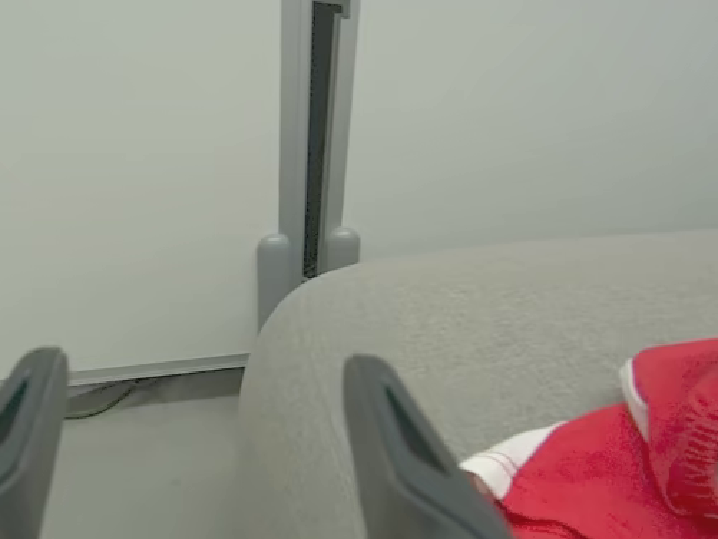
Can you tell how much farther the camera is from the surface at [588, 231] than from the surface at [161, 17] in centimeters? about 26.1 centimeters
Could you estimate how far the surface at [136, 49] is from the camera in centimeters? about 65.5 centimeters
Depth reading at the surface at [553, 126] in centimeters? about 83.0 centimeters
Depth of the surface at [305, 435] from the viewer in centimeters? about 38.3 centimeters
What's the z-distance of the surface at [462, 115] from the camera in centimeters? about 79.1 centimeters
